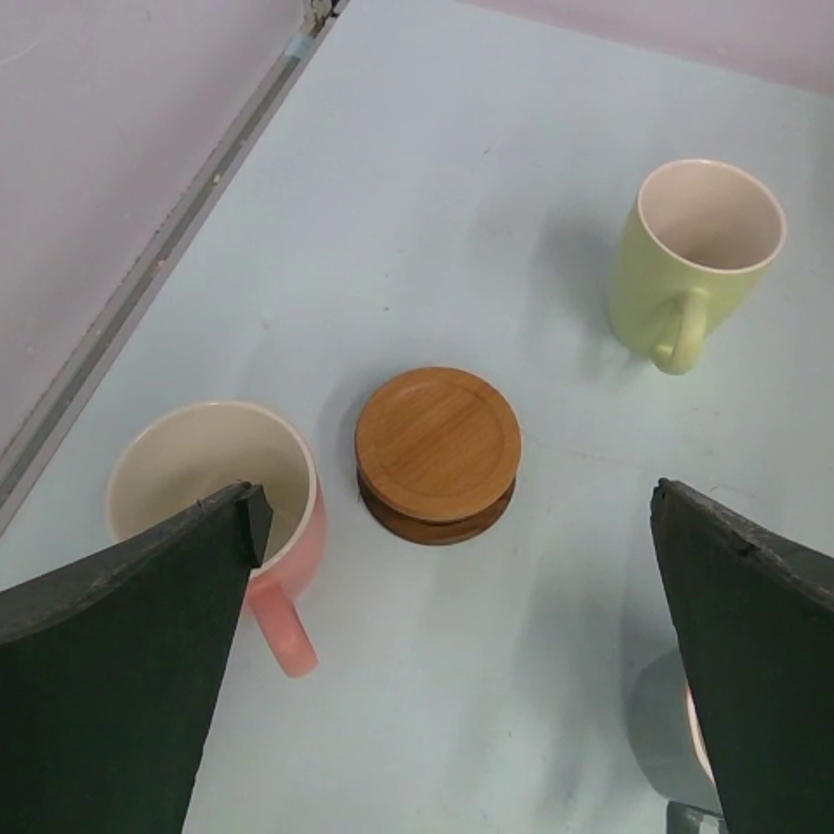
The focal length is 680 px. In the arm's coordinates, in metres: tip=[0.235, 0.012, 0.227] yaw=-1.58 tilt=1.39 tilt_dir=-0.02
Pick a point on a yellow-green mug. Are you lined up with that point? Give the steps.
Yellow-green mug: at (704, 233)
Going straight down, the gripper lands at: (434, 668)
Error right in the image: about 0.158 m
Error up in the image: about 0.239 m
Image right, in the arm's axes = (cos(yaw), sin(yaw)) = (cos(-1.58), sin(-1.58)) = (-0.009, -1.000)
Image up, in the arm's axes = (-sin(yaw), cos(yaw)) = (1.000, -0.009)
Move = error right * image right + error up * image up = 0.158 * (-0.009, -1.000) + 0.239 * (1.000, -0.009) = (0.238, -0.160) m
Goal = tip + move = (0.235, 0.012) + (0.238, -0.160) = (0.473, -0.148) m
Distance to move = sqrt(0.238^2 + (-0.160)^2) = 0.287 m
Lined up (within 0.02 m)? 0.287 >= 0.02, so no
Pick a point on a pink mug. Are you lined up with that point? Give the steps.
Pink mug: at (205, 447)
Going straight down, the gripper lands at: (434, 668)
Error right in the image: about -0.106 m
Error up in the image: about 0.081 m
Image right, in the arm's axes = (cos(yaw), sin(yaw)) = (cos(-1.58), sin(-1.58)) = (-0.009, -1.000)
Image up, in the arm's axes = (-sin(yaw), cos(yaw)) = (1.000, -0.009)
Move = error right * image right + error up * image up = -0.106 * (-0.009, -1.000) + 0.081 * (1.000, -0.009) = (0.082, 0.105) m
Goal = tip + move = (0.235, 0.012) + (0.082, 0.105) = (0.317, 0.117) m
Distance to move = sqrt(0.082^2 + 0.105^2) = 0.133 m
Lined up (within 0.02 m)? 0.133 >= 0.02, so no
